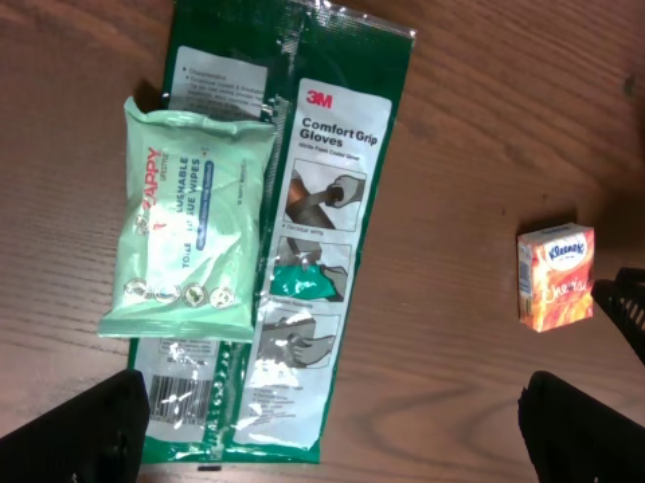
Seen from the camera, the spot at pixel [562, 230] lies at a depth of 33.6 cm.
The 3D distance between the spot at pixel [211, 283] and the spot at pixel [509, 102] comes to 23.8 cm.
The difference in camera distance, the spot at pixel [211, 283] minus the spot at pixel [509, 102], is -5.8 cm.
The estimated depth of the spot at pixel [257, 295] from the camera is 27.1 cm.
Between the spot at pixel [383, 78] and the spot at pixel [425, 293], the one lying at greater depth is the spot at pixel [425, 293].
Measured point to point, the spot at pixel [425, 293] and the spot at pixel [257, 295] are 12.7 cm apart.
